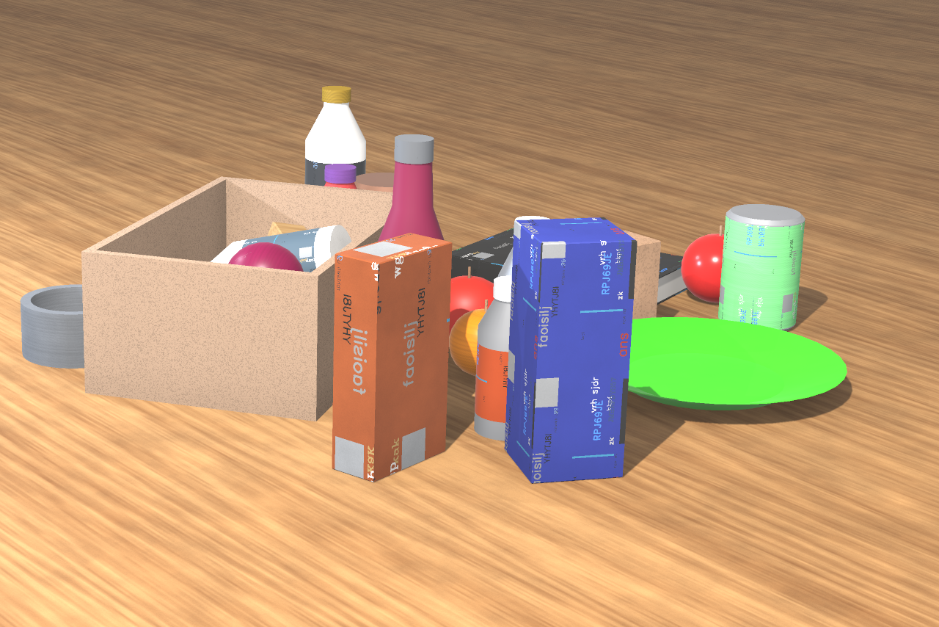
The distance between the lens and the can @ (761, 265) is six feet.
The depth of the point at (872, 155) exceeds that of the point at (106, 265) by four feet.
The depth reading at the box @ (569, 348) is four feet.
